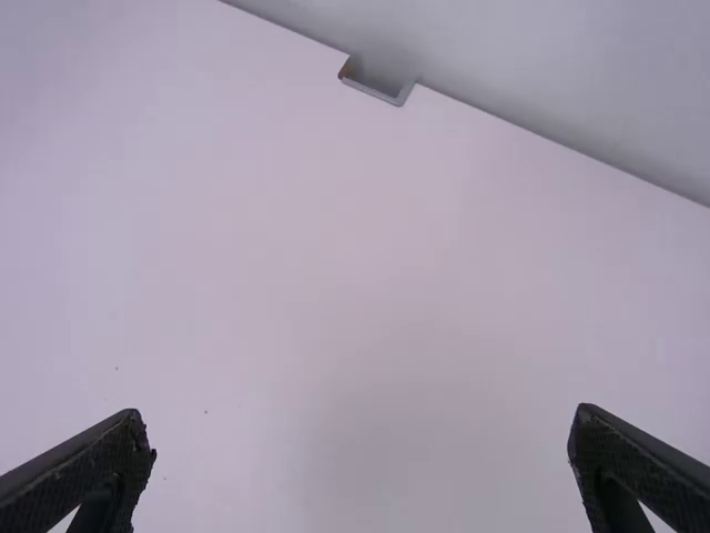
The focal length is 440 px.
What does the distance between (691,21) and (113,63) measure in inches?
17.35

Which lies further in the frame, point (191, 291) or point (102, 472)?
point (191, 291)

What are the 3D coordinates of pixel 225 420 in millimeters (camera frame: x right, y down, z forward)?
(-88, 100, 292)

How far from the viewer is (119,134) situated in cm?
35.8

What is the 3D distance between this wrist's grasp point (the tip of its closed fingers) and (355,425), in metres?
0.210

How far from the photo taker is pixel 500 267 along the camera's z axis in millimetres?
334

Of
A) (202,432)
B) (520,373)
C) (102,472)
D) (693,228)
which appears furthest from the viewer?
(693,228)

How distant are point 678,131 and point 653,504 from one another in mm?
369

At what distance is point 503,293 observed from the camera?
32.7cm

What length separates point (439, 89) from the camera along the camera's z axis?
40.9 centimetres

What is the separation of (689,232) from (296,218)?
1.044 ft

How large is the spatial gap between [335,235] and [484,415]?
168 mm

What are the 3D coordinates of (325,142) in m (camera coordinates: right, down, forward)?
(-0.026, -0.108, 0.363)

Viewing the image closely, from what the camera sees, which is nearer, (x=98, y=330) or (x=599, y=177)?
(x=98, y=330)

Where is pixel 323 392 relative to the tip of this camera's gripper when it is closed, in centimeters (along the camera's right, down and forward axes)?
(-2.3, 4.8, 20.5)

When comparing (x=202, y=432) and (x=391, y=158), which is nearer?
(x=202, y=432)

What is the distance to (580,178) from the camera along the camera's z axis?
1.190ft

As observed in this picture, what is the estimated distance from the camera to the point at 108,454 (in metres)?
0.081

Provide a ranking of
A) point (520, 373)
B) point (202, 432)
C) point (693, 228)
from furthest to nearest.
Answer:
point (693, 228) > point (520, 373) > point (202, 432)

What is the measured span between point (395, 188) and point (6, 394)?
1.029 ft

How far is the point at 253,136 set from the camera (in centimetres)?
36.2

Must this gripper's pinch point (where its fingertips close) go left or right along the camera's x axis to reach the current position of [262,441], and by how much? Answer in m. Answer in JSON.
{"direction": "left", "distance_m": 0.063}

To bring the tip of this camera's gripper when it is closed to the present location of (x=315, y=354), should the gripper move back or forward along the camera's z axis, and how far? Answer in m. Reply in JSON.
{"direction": "forward", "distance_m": 0.213}

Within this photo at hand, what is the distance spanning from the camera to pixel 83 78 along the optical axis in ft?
1.228

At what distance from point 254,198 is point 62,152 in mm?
163

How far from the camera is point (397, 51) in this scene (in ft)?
1.293

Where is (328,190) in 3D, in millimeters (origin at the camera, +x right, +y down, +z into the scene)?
(-22, -65, 349)
